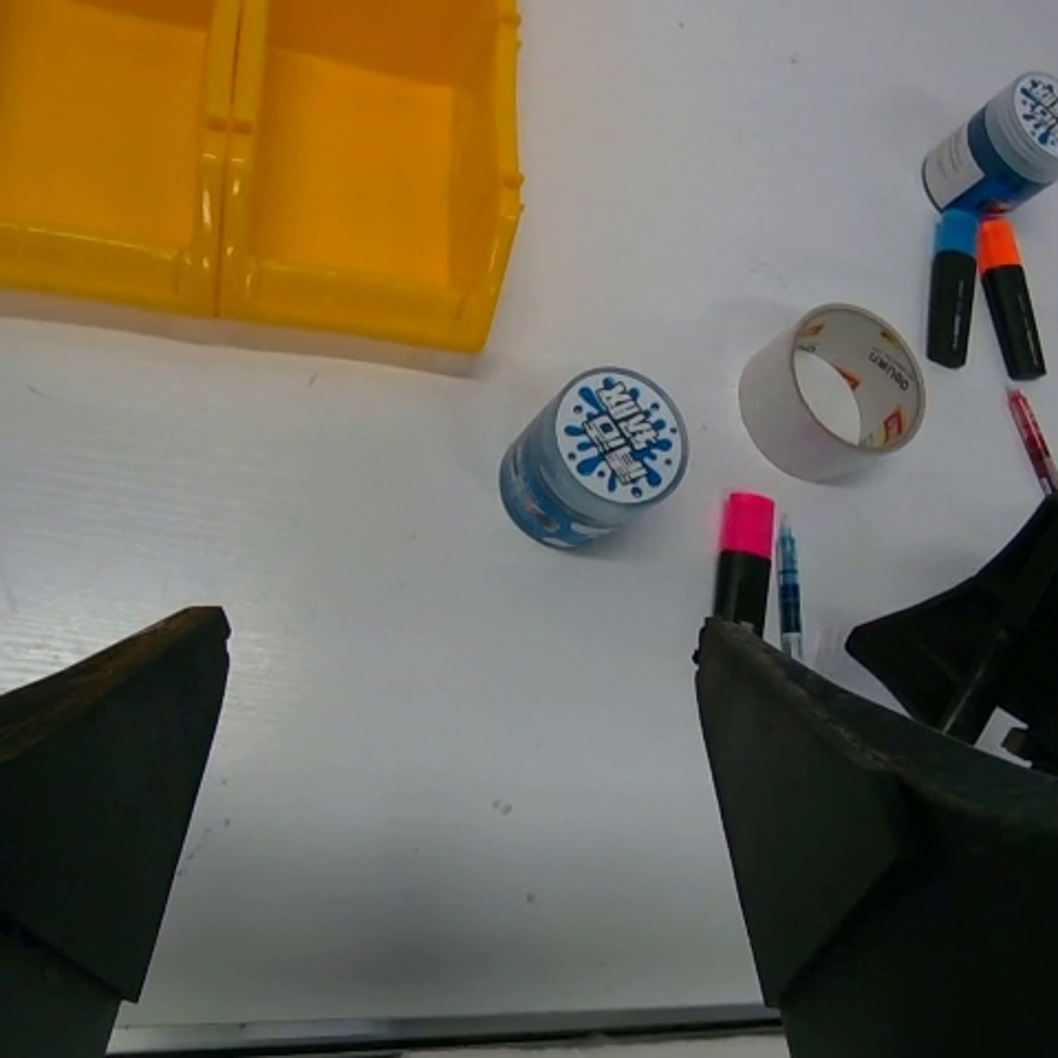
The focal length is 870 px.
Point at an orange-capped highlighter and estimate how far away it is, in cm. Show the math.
Location: (999, 254)
Edges: (988, 219), (1028, 378)
Size in pixels = sqrt((1028 - 988)**2 + (378 - 219)**2) = 164 px
Physical size ~ 10.7 cm
Depth = focal length * physical size / size in pixels = 870 * 10.7 / 164 = 56.8 cm
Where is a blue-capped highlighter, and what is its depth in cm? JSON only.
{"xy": [955, 254], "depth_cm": 53.3}
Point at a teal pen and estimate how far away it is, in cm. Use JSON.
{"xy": [787, 567], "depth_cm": 45.0}
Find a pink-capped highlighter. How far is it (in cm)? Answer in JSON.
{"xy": [748, 516], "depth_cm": 43.6}
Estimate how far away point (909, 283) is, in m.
0.534
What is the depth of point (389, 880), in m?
0.358
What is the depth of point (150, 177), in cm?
40.0
